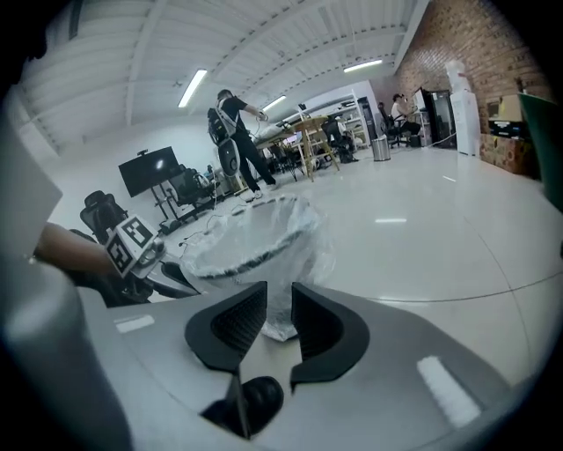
Looking at this photo, what's the depth of pixel column 281, row 164?
(A) 195 cm
(B) 412 cm
(C) 870 cm
=> (B)
Find the distance between pixel column 190, row 180 and the camera.
(A) 246 cm
(B) 717 cm
(C) 420 cm
=> (A)
Does pixel column 268, row 143 sit beyond the 390 cm mark from the camera?
(A) No
(B) Yes
=> (A)
For this image, determine the depth of pixel column 343, row 218.
(A) 30 cm
(B) 14 cm
(C) 62 cm
=> (C)
Please tell me the depth of pixel column 356, row 286 as seen from the camera.
(A) 50 cm
(B) 31 cm
=> (B)
Can you tell how far pixel column 170, row 155 is from the camera?
(A) 228 cm
(B) 476 cm
=> (A)
